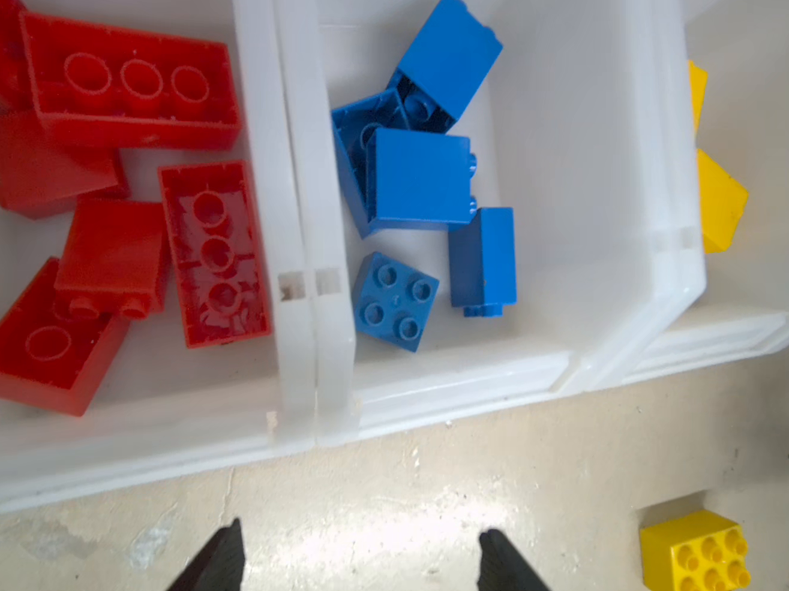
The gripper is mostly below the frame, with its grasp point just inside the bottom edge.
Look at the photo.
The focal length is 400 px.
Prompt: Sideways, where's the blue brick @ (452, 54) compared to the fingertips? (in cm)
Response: 3.8cm to the right.

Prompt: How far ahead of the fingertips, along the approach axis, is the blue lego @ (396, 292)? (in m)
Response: 0.099m.

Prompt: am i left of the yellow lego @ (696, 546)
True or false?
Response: True.

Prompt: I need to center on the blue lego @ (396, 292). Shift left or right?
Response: Right.

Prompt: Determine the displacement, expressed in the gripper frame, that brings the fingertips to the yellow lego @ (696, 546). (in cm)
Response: 17.6cm to the right, 10.5cm down, 7.7cm forward.

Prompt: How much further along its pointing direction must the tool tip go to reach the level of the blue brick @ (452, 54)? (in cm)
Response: 12.9cm.

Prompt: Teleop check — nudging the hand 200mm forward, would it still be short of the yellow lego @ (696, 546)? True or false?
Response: False.

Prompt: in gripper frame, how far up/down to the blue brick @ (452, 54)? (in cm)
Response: 10.6cm up.

